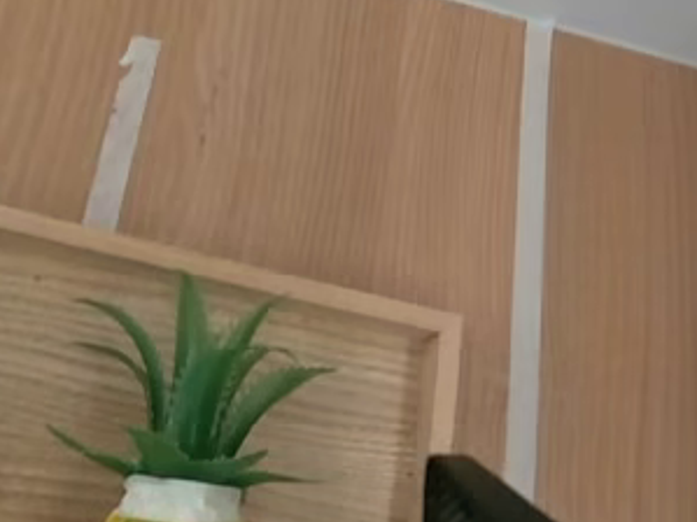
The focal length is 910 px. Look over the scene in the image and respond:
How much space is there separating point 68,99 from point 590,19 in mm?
224

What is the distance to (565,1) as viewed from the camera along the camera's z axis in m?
0.388

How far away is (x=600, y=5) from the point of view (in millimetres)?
389

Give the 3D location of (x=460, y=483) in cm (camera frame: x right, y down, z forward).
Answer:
(1.3, 2.5, 10.5)

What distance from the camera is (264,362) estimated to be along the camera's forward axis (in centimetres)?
30.5

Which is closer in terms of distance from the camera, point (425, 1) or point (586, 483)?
point (586, 483)

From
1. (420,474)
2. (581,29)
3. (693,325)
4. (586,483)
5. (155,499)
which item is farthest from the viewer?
(581,29)

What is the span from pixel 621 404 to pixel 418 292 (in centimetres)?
8.7

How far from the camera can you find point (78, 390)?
0.286m

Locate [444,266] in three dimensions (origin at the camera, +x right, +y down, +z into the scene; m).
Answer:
(0.036, 0.002, 0.348)

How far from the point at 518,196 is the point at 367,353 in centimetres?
9.8

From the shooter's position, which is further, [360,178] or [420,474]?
[360,178]

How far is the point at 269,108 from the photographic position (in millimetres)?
351

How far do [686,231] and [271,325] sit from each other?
0.184m

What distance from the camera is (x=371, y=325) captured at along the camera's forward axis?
1.029ft

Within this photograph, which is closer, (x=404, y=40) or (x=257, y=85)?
(x=257, y=85)

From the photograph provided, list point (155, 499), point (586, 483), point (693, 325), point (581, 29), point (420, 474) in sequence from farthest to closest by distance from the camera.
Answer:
point (581, 29) > point (693, 325) > point (586, 483) > point (420, 474) > point (155, 499)

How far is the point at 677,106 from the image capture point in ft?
1.332

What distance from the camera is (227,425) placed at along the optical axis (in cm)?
25.0

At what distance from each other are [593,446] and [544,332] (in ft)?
0.147

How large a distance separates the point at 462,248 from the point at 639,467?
10.3 cm

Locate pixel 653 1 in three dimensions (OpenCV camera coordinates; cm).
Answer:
(12.5, -10.8, 38.1)

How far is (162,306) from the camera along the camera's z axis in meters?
0.303
